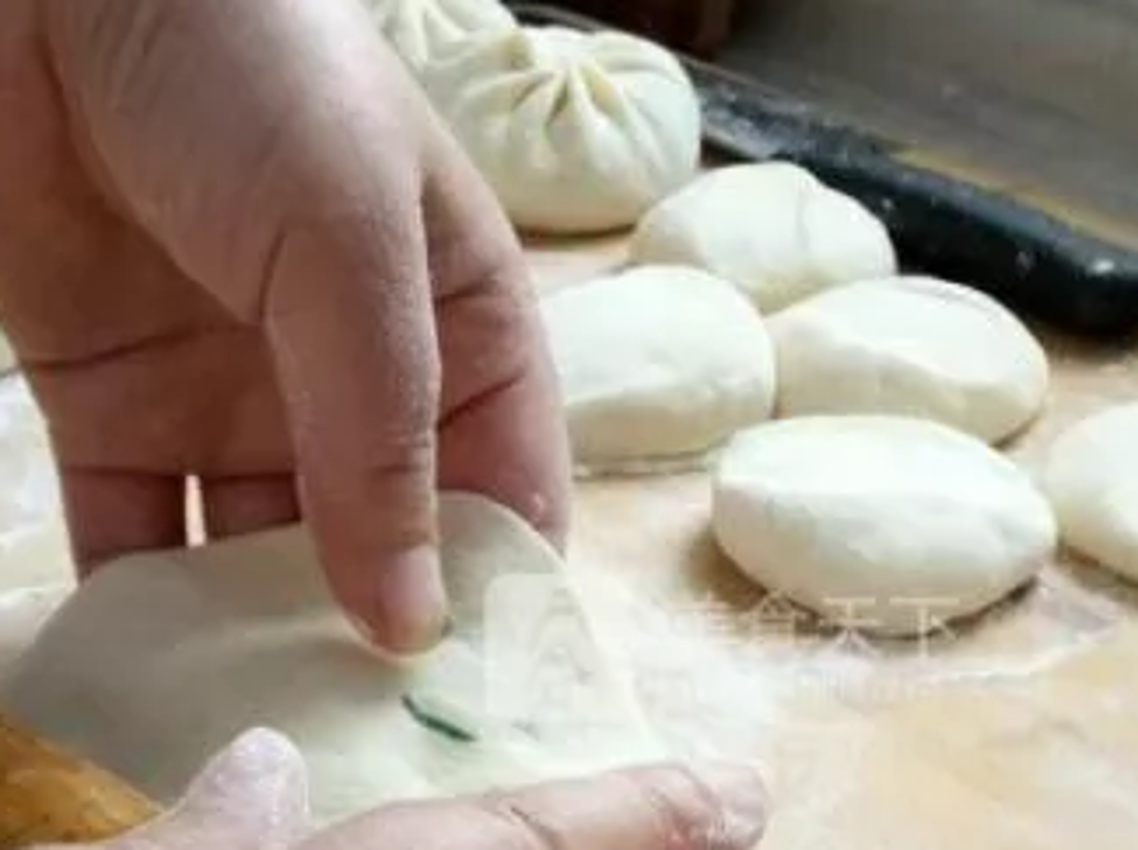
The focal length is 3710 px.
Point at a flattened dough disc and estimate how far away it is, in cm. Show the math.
Position in the image: (323, 676)
Endpoints: (22, 662), (625, 676)
Size in pixels = √((625 - 22)² + (676 - 662)²) = 603 px
True size ≈ 8.8 cm
Distance from the camera = focal length · true size / size in pixels = 3710 · 8.8 / 603 = 54.1 cm
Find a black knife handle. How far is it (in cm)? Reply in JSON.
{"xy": [940, 215], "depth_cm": 73.9}
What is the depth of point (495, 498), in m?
0.560
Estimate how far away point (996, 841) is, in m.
0.563
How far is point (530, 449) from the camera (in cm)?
55.9
